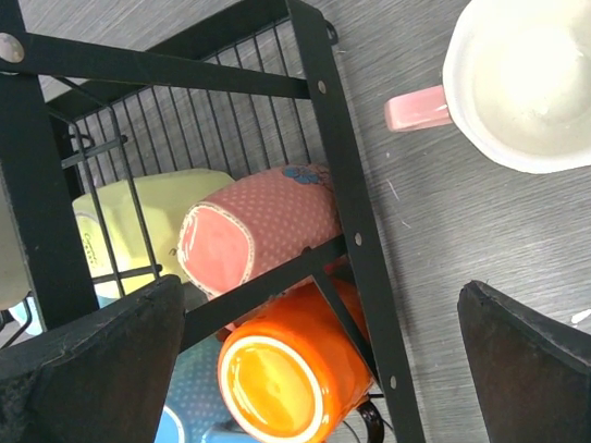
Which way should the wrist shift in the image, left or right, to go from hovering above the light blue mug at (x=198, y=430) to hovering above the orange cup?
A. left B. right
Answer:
B.
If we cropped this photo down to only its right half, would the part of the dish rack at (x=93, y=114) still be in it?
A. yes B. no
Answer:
B.
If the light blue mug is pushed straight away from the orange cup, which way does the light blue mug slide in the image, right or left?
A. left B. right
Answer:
A.
